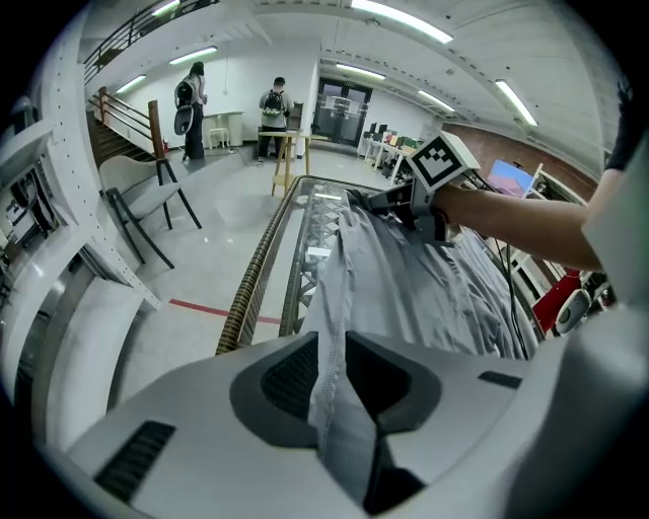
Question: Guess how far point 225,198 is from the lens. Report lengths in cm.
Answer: 151.1 cm

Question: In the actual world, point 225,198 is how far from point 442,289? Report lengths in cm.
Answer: 201.9 cm

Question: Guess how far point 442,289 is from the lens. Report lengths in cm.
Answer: 19.2 cm

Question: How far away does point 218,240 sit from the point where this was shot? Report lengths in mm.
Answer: 1042 mm

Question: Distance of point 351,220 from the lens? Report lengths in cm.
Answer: 26.0 cm

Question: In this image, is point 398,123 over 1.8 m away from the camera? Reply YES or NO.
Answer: YES

